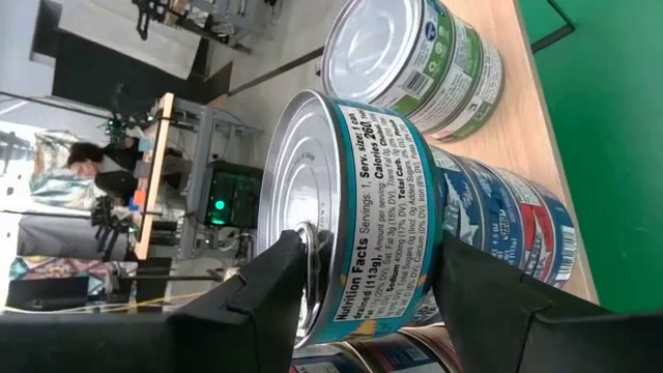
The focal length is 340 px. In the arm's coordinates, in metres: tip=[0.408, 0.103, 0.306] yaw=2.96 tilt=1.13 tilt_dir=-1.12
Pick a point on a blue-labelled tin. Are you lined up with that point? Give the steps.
Blue-labelled tin: pixel (502, 223)
Where the gripper would land, going straight down: (365, 248)
Offset right in the image ≈ 0.017 m
Offset up in the image ≈ 0.018 m
Image right, in the arm's axes = (cos(yaw), sin(yaw)) = (cos(2.96), sin(2.96)) = (-0.984, 0.181)
Image up, in the arm's axes = (-sin(yaw), cos(yaw)) = (-0.181, -0.984)
Move = offset right × image right + offset up × image up = 0.017 × (-0.984, 0.181) + 0.018 × (-0.181, -0.984) = (-0.020, -0.015) m
New position = tip + move = (0.408, 0.103) + (-0.020, -0.015) = (0.388, 0.088) m
Length of the move = √((-0.020)² + (-0.015)²) = 0.025 m
Lined up (within 0.02 m)? 0.025 ≥ 0.02, so no
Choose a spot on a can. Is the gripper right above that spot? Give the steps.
Can: pixel (350, 180)
Where the gripper would land, going straight down: (365, 248)
Offset right in the image ≈ 0.021 m, after correcting for the viewing angle (in raw pixels, the point is left of the landing spot)
Offset up in the image ≈ 0.008 m
Image right, in the arm's axes = (cos(yaw), sin(yaw)) = (cos(2.96), sin(2.96)) = (-0.984, 0.181)
Image up, in the arm's axes = (-sin(yaw), cos(yaw)) = (-0.181, -0.984)
Move = offset right × image right + offset up × image up = 0.021 × (-0.984, 0.181) + 0.008 × (-0.181, -0.984) = (-0.022, -0.004) m
New position = tip + move = (0.408, 0.103) + (-0.022, -0.004) = (0.386, 0.099) m
Length of the move = √((-0.022)² + (-0.004)²) = 0.022 m
Lined up (within 0.02 m)? 0.022 ≥ 0.02, so no
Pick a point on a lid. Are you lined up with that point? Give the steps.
Lid: pixel (371, 37)
Where the gripper would land, going straight down: (365, 248)
Offset right in the image ≈ -0.020 m
Offset up in the image ≈ 0.143 m
Image right, in the arm's axes = (cos(yaw), sin(yaw)) = (cos(2.96), sin(2.96)) = (-0.984, 0.181)
Image up, in the arm's axes = (-sin(yaw), cos(yaw)) = (-0.181, -0.984)
Move = offset right × image right + offset up × image up = -0.020 × (-0.984, 0.181) + 0.143 × (-0.181, -0.984) = (-0.006, -0.144) m
New position = tip + move = (0.408, 0.103) + (-0.006, -0.144) = (0.402, -0.041) m
Length of the move = √((-0.006)² + (-0.144)²) = 0.144 m
Lined up (within 0.02 m)? 0.144 ≥ 0.02, so no
